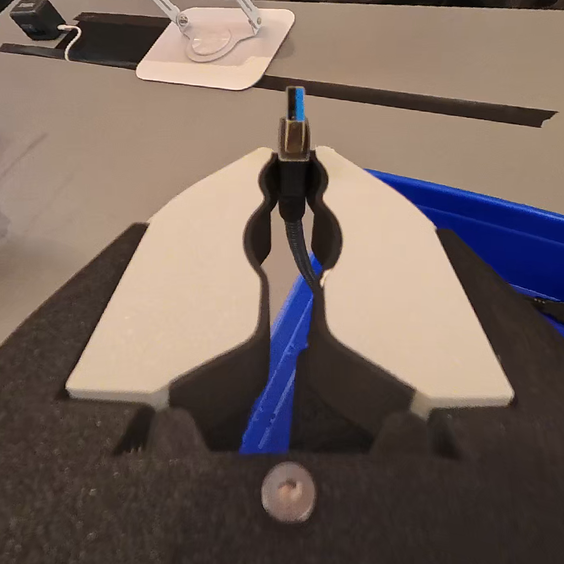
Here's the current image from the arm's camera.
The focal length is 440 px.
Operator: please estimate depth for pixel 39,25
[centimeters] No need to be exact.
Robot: Estimated at 73 cm.
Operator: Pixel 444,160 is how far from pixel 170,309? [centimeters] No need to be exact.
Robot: Straight line: 42 cm.
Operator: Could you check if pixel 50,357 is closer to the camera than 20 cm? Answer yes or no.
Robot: Yes
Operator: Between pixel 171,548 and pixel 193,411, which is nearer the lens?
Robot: Pixel 171,548 is closer.
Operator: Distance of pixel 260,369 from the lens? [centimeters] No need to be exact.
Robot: 8 cm from the camera.
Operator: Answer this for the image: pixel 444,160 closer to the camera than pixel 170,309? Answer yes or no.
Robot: No
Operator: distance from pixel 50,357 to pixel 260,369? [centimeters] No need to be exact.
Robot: It comes to 3 cm.
